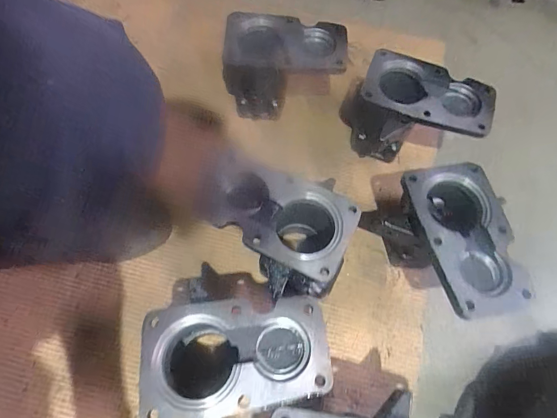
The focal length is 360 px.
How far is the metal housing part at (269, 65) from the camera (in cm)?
60.0
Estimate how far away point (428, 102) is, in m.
0.509
